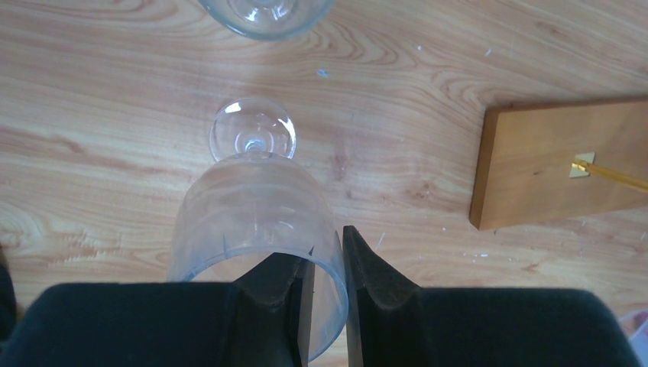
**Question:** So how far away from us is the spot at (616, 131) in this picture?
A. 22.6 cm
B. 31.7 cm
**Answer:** B

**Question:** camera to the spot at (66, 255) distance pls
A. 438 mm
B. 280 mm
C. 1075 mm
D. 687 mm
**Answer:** B

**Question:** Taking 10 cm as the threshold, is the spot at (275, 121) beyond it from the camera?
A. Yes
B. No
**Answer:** A

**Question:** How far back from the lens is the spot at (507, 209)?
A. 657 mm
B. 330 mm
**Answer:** B

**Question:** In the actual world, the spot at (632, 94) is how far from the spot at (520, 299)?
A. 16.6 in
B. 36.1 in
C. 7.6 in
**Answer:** A

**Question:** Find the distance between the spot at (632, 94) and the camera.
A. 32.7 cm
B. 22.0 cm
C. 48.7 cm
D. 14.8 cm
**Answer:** A

